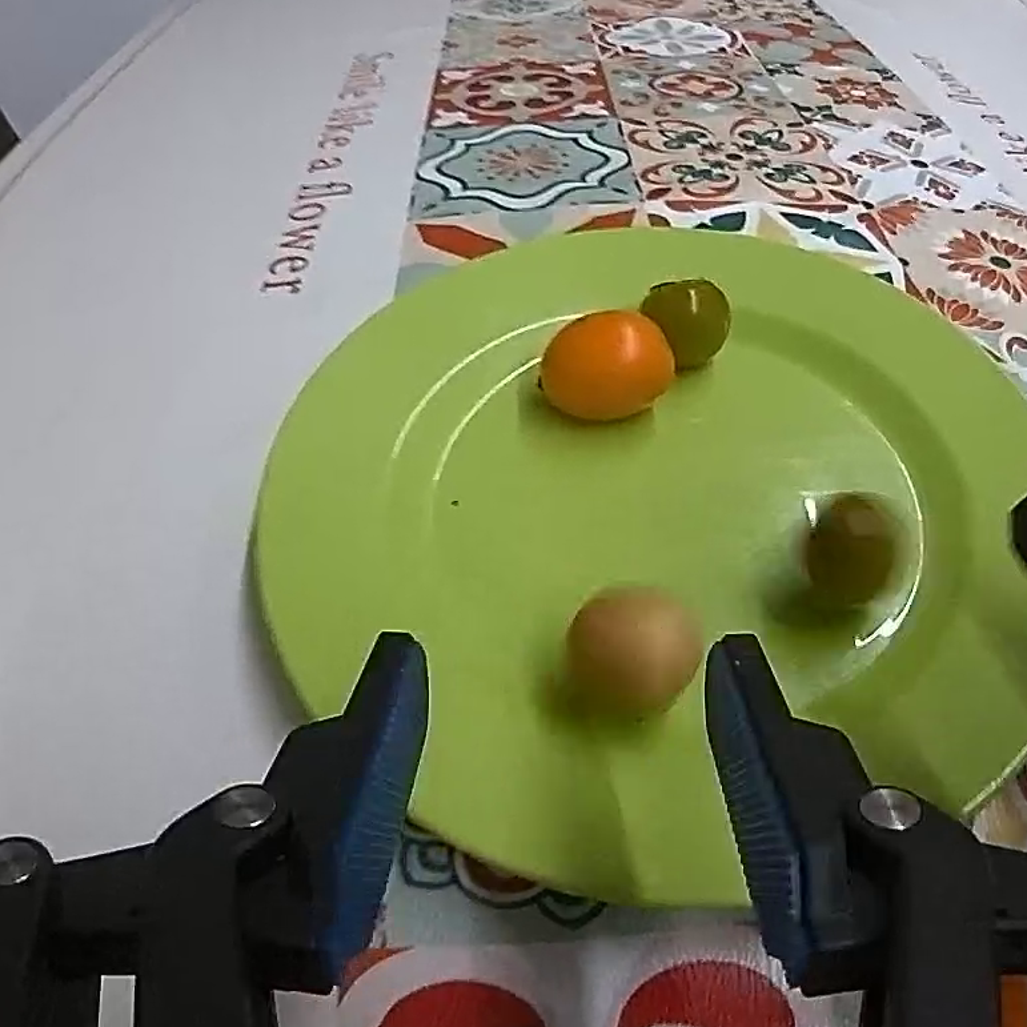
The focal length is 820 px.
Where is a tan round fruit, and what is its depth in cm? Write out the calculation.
Pixel: (633, 652)
Edges: (624, 722), (641, 588)
Apparent size = sqrt((641 - 624)**2 + (722 - 588)**2) = 135 px
Physical size ~ 2.8 cm
Depth = focal length * physical size / apparent size = 820 * 2.8 / 135 = 17.0 cm
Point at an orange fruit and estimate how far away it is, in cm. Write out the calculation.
Pixel: (606, 365)
Edges: (539, 389), (669, 346)
Apparent size = sqrt((669 - 539)**2 + (389 - 346)**2) = 137 px
Physical size ~ 3.8 cm
Depth = focal length * physical size / apparent size = 820 * 3.8 / 137 = 22.7 cm
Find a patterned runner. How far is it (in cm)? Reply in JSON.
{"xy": [684, 76], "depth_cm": 43.7}
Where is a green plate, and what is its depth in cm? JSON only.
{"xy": [444, 502], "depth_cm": 21.6}
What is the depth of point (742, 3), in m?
0.559
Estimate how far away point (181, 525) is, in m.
0.220
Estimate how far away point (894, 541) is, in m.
0.180
